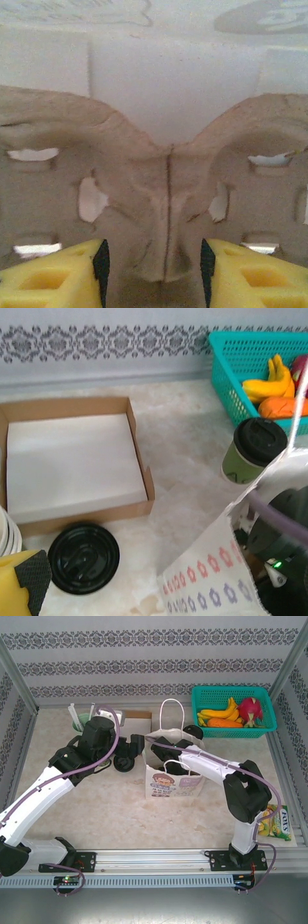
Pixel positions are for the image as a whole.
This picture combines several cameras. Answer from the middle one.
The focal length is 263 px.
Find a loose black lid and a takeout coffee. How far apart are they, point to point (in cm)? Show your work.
Loose black lid: pixel (84, 557), depth ≈ 35.0 cm
Takeout coffee: pixel (257, 448), depth ≈ 38.1 cm
Offset across the image ≈ 28.4 cm
Depth offset = 38.1 - 35.0 = 3.1 cm
Total distance = √(offset across the image² + depth offset²) = √(28.4² + 3.1²) = 28.6 cm
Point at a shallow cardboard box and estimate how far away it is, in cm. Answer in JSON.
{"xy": [68, 461], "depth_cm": 42.5}
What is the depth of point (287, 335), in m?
0.61
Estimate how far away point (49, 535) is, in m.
0.37
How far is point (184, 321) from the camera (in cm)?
53.1
